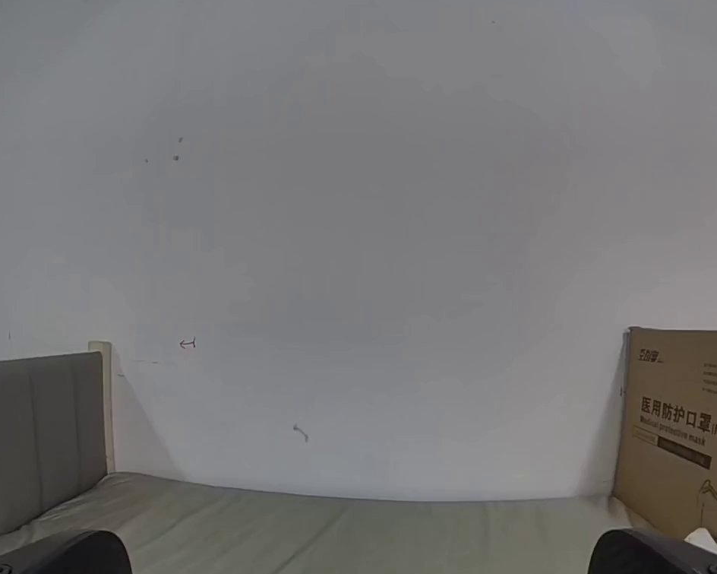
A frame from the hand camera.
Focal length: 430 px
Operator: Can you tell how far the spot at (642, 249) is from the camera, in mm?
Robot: 1103 millimetres from the camera.
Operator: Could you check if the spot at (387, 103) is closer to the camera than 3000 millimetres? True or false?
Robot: True.
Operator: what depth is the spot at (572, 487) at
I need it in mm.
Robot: The camera is 1056 millimetres from the spot at (572, 487).
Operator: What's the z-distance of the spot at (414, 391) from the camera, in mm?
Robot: Approximately 1103 millimetres.
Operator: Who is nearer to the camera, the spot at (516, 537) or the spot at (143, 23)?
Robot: The spot at (516, 537) sits closer.
